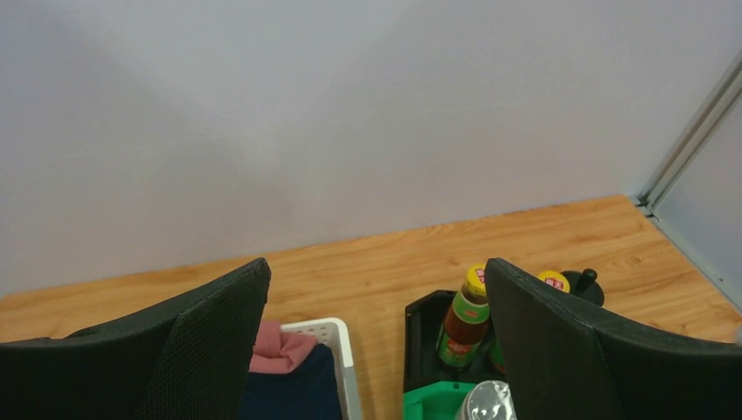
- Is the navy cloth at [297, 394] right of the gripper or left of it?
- Going by the photo, left.
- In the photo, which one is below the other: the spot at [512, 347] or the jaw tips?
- The spot at [512, 347] appears below the jaw tips in the photo.
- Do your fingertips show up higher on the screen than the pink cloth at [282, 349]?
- Yep.
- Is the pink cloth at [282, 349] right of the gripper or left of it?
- Going by the photo, left.
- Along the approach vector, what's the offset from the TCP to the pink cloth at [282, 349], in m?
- About 0.081 metres.
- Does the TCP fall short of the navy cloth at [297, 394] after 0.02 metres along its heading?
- yep
